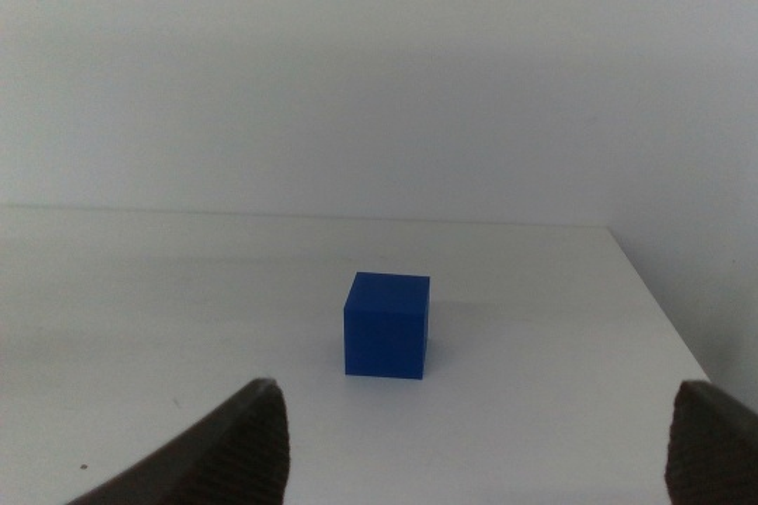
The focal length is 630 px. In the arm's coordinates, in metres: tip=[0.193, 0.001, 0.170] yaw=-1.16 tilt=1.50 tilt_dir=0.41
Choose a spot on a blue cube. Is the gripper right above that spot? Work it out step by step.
Blue cube: pixel (386, 326)
Spot straight below the gripper: below the picture
Gap right in the picture ≈ -0.036 m
Gap up in the picture ≈ 0.247 m
Picture right, in the arm's axes = (cos(yaw), sin(yaw)) = (cos(-1.16), sin(-1.16)) = (0.399, -0.917)
Picture up, in the arm's axes = (-sin(yaw), cos(yaw)) = (0.917, 0.399)
Move = gap right * picture right + gap up * picture up = -0.036 * (0.399, -0.917) + 0.247 * (0.917, 0.399) = (0.212, 0.132) m
Target = tip + move = (0.193, 0.001) + (0.212, 0.132) = (0.405, 0.133) m
Distance to move = sqrt(0.212^2 + 0.132^2) = 0.250 m
Lined up (within 0.02 m)? 0.250 >= 0.02, so no
